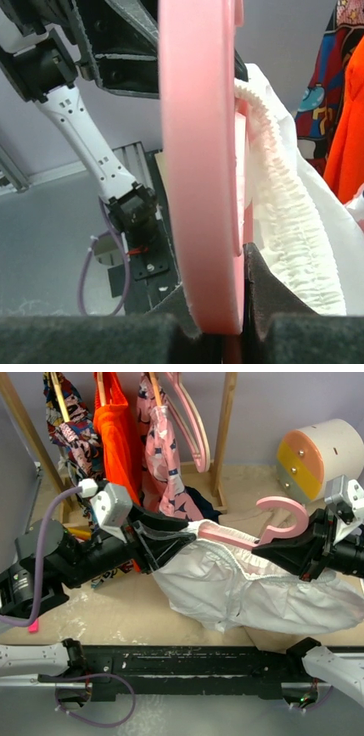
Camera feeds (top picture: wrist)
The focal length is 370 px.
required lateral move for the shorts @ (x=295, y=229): Right.
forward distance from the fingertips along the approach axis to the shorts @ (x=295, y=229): 0.018m.
